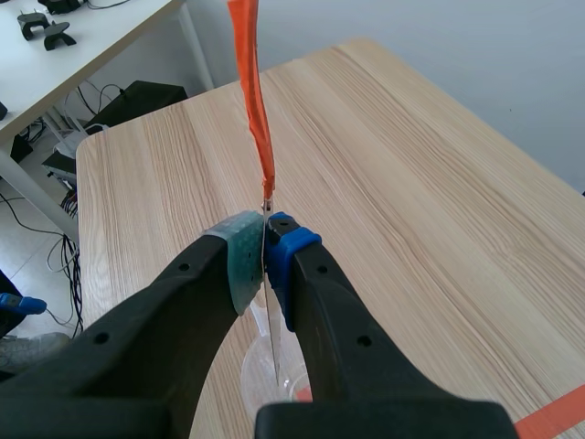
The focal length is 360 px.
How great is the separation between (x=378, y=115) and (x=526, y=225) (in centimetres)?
26.9

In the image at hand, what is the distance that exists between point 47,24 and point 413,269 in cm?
117.2

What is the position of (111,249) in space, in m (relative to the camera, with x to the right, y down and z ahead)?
(-0.252, 0.043, 0.481)

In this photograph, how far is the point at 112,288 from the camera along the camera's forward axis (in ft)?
1.451

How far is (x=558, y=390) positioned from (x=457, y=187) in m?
0.244

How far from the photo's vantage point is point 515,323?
350 millimetres

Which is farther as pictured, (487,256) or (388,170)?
(388,170)

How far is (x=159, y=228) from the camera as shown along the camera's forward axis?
19.39 inches

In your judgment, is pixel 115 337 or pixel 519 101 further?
pixel 519 101

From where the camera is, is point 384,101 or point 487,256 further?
point 384,101

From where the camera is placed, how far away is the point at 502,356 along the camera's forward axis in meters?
0.334

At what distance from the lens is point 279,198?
1.625 feet

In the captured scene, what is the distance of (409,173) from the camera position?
48.7cm

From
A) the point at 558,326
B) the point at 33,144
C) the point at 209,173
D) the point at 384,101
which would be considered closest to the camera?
the point at 558,326

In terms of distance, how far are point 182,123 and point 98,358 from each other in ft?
2.052

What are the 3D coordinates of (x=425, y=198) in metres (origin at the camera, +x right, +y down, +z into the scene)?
(0.163, -0.025, 0.459)

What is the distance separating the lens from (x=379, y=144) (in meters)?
0.529

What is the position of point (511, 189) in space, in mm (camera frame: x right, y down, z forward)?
(268, -35, 447)

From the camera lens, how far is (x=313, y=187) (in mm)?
497

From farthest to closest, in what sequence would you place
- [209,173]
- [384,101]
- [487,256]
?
[384,101], [209,173], [487,256]

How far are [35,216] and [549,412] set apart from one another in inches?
79.24

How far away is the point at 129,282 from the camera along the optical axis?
0.445 metres

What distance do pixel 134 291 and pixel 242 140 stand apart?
0.281 metres
